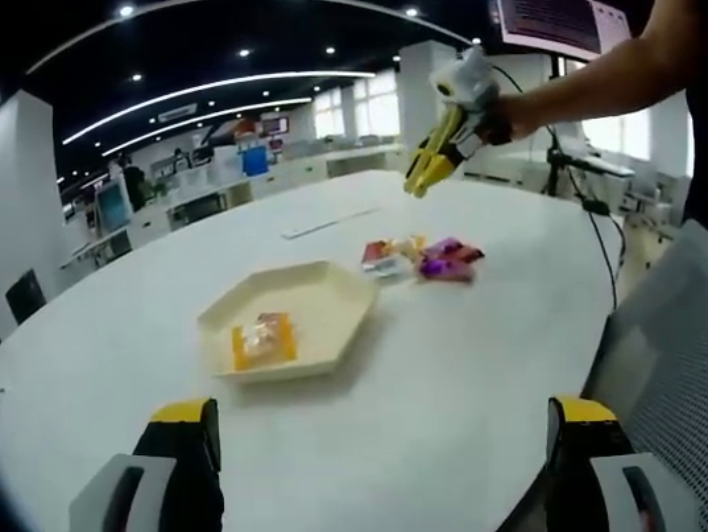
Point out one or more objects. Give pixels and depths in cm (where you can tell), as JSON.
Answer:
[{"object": "orange snack packet", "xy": [263, 341], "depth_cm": 26.8}, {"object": "grey mesh chair", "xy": [695, 351]}, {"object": "cream hexagonal tray", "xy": [332, 287], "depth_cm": 37.6}, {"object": "large white oval table", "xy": [372, 471], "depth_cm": 15.6}]

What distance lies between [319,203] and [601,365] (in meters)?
0.823

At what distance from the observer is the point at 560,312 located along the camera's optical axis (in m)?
0.270

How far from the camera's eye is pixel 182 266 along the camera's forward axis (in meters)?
0.572

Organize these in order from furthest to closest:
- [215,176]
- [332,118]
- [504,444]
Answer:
1. [332,118]
2. [215,176]
3. [504,444]

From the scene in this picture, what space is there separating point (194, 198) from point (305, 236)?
204.2cm

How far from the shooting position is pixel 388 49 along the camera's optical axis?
4.117 metres

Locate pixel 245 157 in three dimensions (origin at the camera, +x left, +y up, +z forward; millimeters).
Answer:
(1041, 1035, 2380)

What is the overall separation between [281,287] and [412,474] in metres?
0.304

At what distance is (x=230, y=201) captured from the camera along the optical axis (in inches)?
119.20

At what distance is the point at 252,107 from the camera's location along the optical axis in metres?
5.754

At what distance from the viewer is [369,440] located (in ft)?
0.593

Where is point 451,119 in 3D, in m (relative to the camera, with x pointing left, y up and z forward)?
(-0.126, 0.200, 0.321)

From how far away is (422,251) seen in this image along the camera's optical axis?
432 mm

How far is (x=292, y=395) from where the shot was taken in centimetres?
23.0

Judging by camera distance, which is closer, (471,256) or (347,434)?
(347,434)

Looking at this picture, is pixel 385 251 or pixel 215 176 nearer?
pixel 385 251

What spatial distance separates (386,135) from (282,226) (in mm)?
5423
